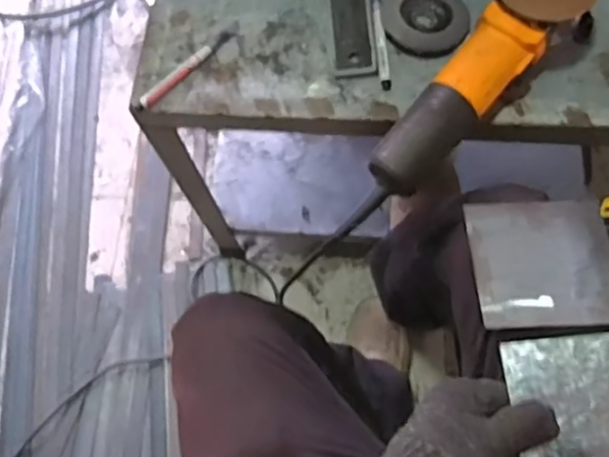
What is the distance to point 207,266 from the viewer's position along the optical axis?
3.827 feet

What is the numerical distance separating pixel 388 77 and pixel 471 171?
0.388 meters

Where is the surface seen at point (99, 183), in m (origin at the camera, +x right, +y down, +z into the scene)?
(-0.399, -0.093, 1.224)

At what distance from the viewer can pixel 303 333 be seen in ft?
2.331

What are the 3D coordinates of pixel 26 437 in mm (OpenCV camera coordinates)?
(-460, 338, 1084)

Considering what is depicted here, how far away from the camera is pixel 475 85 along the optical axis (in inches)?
22.52

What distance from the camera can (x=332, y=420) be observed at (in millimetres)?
584

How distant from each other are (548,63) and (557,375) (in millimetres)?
332

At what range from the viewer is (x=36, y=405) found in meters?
1.102

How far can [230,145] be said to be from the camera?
107.6 cm

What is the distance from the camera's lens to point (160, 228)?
1.187 meters

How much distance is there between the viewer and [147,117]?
2.204 feet

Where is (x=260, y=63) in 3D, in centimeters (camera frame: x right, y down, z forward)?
(-4.7, -18.1, 67.1)

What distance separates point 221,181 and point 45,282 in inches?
15.63

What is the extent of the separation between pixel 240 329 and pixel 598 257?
325 mm

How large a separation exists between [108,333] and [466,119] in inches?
31.18

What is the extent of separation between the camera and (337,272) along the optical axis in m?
1.149
